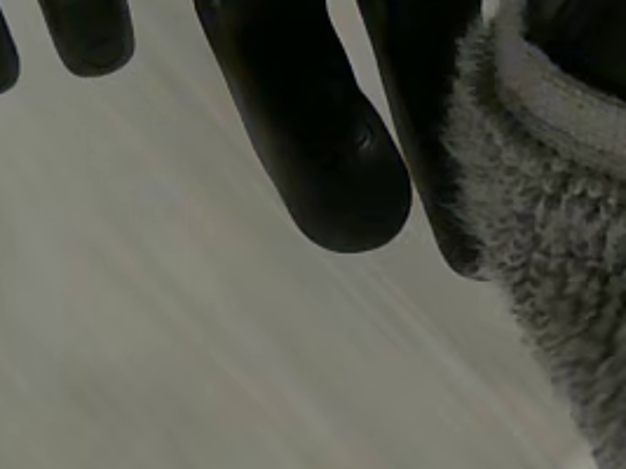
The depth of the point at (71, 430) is 52.8 centimetres.
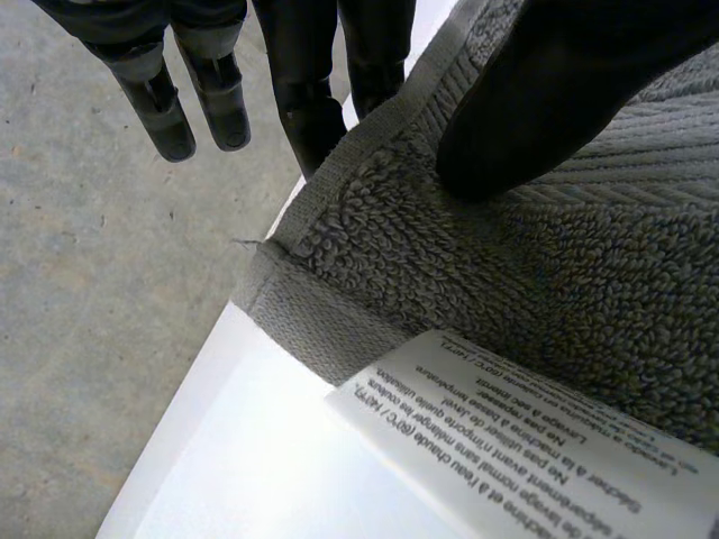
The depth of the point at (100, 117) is 43.5 centimetres.
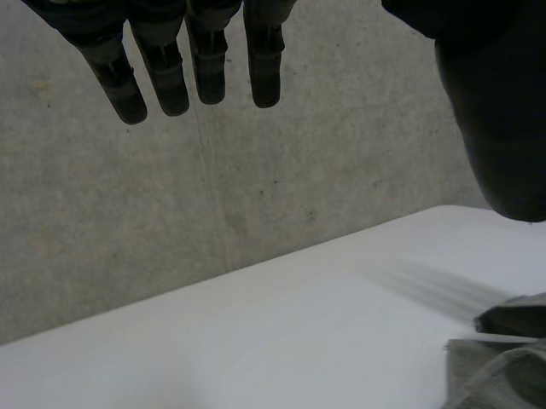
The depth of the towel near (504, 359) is 28.2 centimetres.
